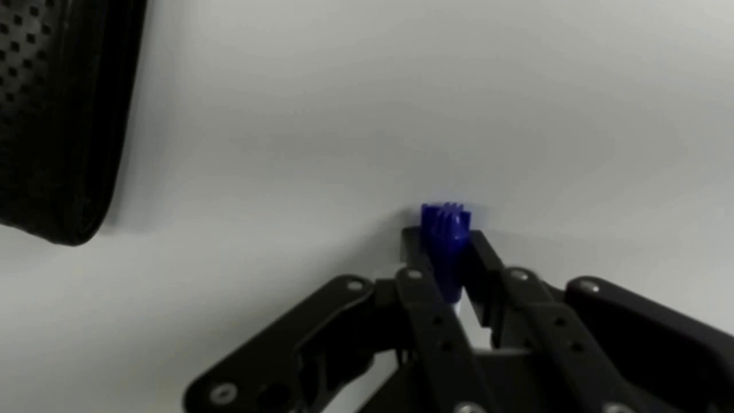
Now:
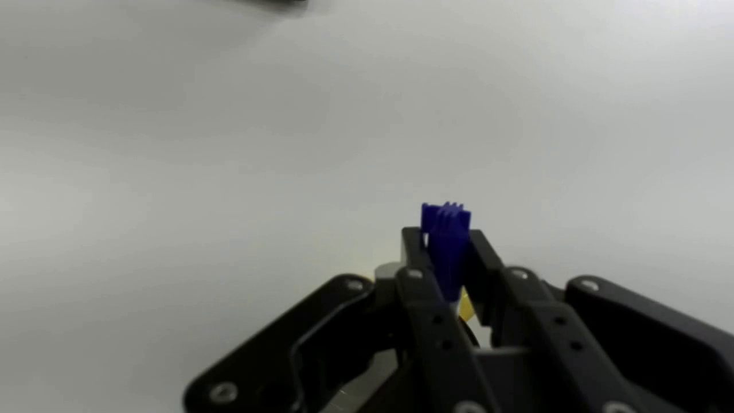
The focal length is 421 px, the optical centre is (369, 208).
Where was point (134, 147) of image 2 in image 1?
out of view
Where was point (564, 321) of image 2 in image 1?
on the gripper
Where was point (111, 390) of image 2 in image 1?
out of view
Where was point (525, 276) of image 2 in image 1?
on the gripper
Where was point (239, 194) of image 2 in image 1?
out of view
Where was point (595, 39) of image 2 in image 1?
hidden
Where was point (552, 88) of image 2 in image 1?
hidden
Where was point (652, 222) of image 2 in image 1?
out of view
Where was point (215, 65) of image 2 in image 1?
out of view
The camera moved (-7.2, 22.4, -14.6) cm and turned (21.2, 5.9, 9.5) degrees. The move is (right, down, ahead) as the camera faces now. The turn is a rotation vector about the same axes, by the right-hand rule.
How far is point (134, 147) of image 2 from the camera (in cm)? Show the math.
In image 1: out of view, so can't triangulate
Depth ~ 27.1 cm
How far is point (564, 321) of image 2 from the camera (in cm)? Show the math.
In image 1: it moves with the camera, so can't triangulate
Depth ~ 9.8 cm
